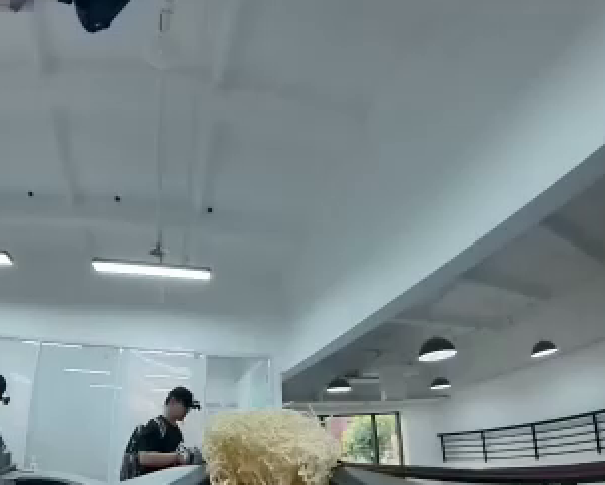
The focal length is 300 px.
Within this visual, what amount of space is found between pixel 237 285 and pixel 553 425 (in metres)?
6.879

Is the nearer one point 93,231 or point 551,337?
point 93,231

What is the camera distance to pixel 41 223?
3.197m

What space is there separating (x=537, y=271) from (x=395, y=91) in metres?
4.527

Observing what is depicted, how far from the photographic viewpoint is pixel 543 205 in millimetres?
1375

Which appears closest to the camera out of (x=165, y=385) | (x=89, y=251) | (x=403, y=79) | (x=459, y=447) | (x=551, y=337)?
(x=403, y=79)

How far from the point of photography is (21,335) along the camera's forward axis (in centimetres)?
287.1

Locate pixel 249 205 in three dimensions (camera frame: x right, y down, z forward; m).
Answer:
(-0.616, -0.445, 3.602)

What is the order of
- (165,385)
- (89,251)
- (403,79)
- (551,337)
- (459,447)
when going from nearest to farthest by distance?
(403,79) < (165,385) < (89,251) < (551,337) < (459,447)

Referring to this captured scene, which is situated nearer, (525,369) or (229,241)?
(229,241)

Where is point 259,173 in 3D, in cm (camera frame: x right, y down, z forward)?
(-45.0, -74.5, 329.7)

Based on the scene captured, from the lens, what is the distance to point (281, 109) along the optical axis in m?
2.810

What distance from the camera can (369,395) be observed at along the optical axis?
19.661 ft

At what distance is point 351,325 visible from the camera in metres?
2.658

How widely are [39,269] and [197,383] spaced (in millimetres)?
2786

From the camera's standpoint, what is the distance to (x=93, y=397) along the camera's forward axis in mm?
2892

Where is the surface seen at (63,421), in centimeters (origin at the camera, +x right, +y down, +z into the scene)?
(-294.6, 201.5, 258.7)

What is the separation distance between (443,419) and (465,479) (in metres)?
7.107

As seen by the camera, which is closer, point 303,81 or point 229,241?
point 303,81

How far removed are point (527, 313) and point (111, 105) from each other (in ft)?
25.629

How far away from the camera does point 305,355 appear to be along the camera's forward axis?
344.0 centimetres

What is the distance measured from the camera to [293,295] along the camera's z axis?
4255mm

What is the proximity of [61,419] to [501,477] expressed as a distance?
438.6 cm
